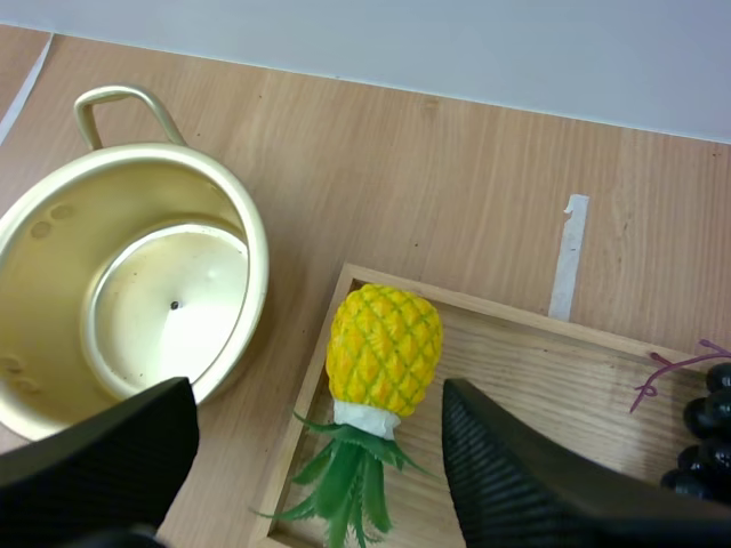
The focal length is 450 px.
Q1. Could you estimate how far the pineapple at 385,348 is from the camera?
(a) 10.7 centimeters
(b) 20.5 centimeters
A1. b

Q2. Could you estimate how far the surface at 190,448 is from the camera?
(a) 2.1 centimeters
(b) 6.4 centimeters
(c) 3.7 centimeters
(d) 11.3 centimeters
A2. d

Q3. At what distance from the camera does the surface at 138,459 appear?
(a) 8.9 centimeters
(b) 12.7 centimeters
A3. a

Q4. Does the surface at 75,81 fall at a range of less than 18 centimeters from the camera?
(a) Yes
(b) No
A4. b

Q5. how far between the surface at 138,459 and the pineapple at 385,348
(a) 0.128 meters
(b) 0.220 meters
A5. a

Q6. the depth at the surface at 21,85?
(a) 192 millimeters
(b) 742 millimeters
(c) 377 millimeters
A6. c

